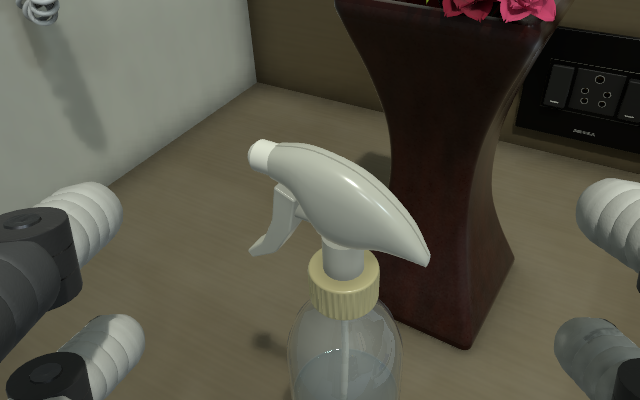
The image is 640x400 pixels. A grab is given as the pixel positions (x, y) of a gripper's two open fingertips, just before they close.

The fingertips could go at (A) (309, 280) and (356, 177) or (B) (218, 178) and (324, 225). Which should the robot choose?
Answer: A

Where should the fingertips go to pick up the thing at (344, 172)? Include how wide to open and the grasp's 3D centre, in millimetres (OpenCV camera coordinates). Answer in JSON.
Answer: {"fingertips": [[304, 266], [404, 199]], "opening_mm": 56, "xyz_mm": [15, 12, 216]}

